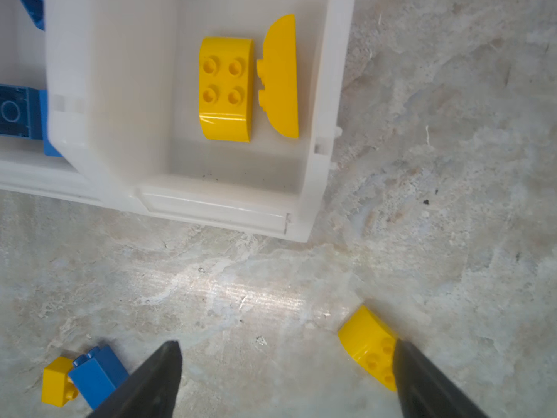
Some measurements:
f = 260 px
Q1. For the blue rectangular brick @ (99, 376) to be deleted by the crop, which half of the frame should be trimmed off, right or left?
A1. Left.

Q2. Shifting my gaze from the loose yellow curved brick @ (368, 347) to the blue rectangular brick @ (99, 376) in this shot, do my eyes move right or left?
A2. Left.

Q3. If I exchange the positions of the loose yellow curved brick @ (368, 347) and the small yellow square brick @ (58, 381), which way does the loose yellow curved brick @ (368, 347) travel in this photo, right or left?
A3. Left.

